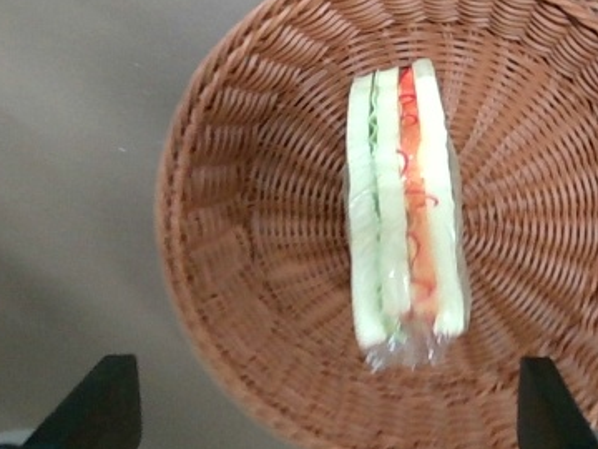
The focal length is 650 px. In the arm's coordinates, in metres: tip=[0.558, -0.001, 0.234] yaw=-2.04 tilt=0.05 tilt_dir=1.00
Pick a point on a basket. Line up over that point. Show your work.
Basket: pixel (588, 183)
Going straight down, the gripper lands at: (368, 230)
Gap right in the image ≈ 0.120 m
Gap up in the image ≈ 0.004 m
Image right, in the arm's axes = (cos(yaw), sin(yaw)) = (cos(-2.04), sin(-2.04)) = (-0.452, -0.892)
Image up, in the arm's axes = (-sin(yaw), cos(yaw)) = (0.892, -0.452)
Move = gap right × image right + gap up × image up = 0.120 × (-0.452, -0.892) + 0.004 × (0.892, -0.452) = (-0.051, -0.109) m
New position = tip + move = (0.558, -0.001) + (-0.051, -0.109) = (0.507, -0.110) m
Length of the move = √((-0.051)² + (-0.109)²) = 0.120 m
Lined up to begin with (within 0.02 m)? 0.120 ≥ 0.02, so no
